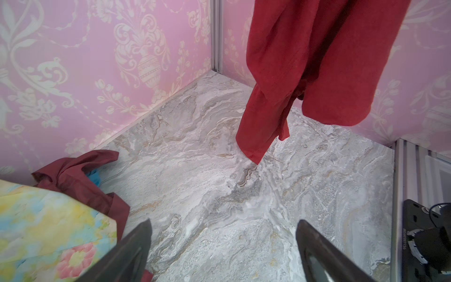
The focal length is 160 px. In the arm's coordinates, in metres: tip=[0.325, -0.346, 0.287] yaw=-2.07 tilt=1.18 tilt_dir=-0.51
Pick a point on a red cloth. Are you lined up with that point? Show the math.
Red cloth: at (293, 53)
Where the gripper would land, going straight down: (219, 268)
Gap right in the picture: about 0.079 m
Gap up in the picture: about 0.157 m
Picture right, in the arm's axes = (cos(yaw), sin(yaw)) = (cos(-2.07), sin(-2.07)) = (-0.479, -0.878)
Picture up, in the arm's axes = (-sin(yaw), cos(yaw)) = (0.878, -0.479)
Move = gap right * picture right + gap up * picture up = 0.079 * (-0.479, -0.878) + 0.157 * (0.878, -0.479) = (0.100, -0.145) m
New position = tip + move = (0.325, -0.346) + (0.100, -0.145) = (0.425, -0.491) m
Length of the move = sqrt(0.100^2 + (-0.145)^2) = 0.176 m
Lined up (within 0.02 m)? 0.176 >= 0.02, so no
